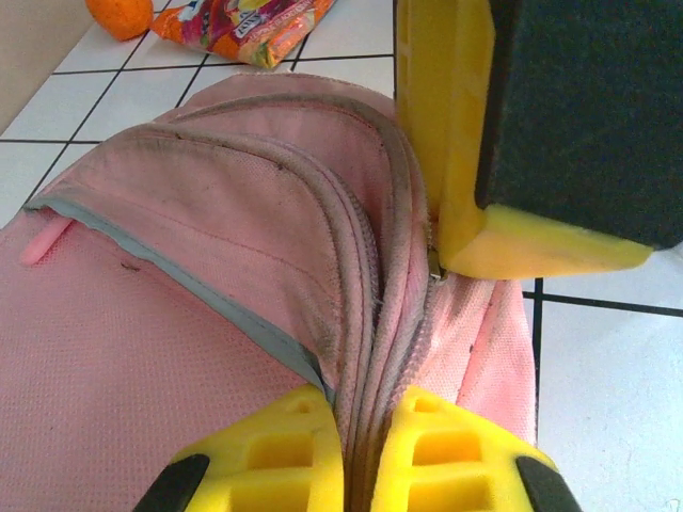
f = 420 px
Between the colourful snack packet and the bag located at (x=226, y=258), which sits closer to the tool tip? -> The bag.
